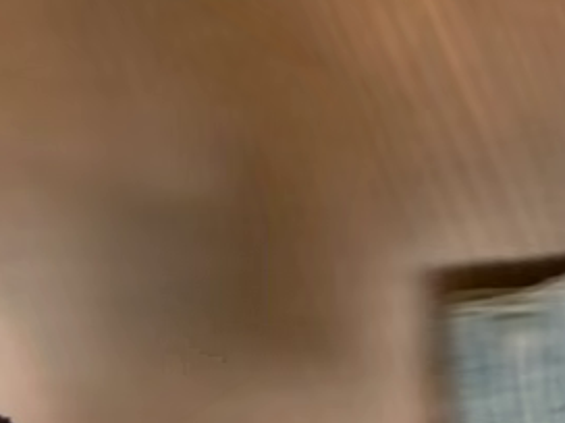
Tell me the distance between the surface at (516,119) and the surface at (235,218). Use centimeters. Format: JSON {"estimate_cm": 9.1}
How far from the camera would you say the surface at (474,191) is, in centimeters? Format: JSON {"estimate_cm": 20.7}
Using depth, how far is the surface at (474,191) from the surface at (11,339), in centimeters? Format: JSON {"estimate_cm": 15.2}
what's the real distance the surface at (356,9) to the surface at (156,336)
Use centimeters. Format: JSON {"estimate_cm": 11.8}
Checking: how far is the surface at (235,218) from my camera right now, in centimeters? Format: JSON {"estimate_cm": 20.9}
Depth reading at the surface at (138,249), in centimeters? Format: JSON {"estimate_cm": 21.0}
